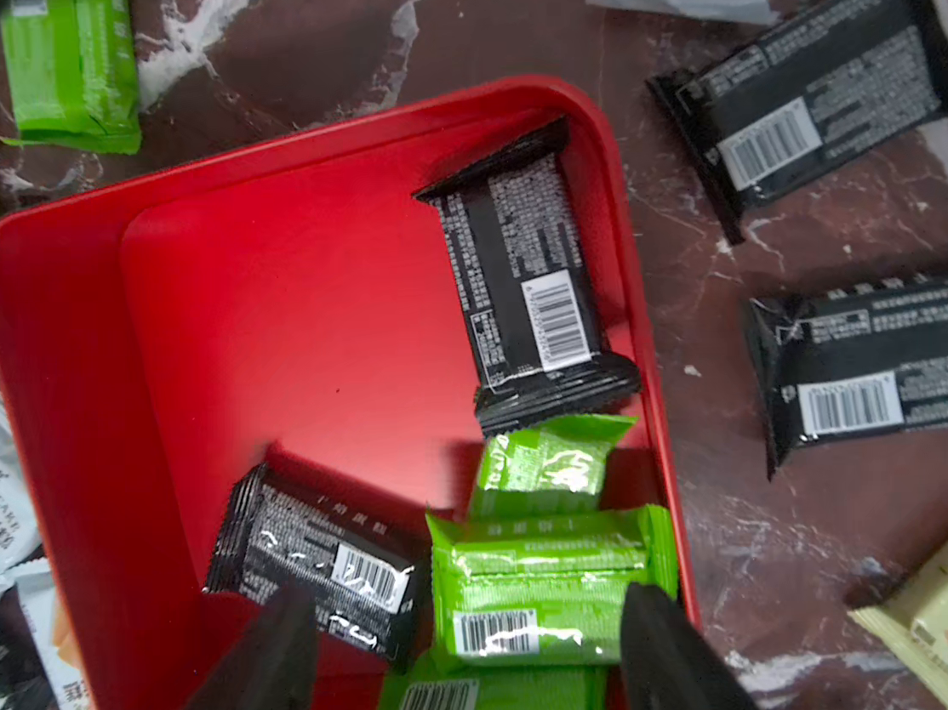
- Treated as a south-up map, would the green packet located at (67,34) lie to the south of the black cookie packet located at (930,353)?
- yes
- If you walked around to the far side and faced the camera, would the green packet located at (67,34) be on your right or left relative to the black cookie packet located at (930,353)?
- right
- If this photo were flipped top-to-bottom, would the green packet located at (67,34) be to the left or right of the black cookie packet located at (930,353)?
- left
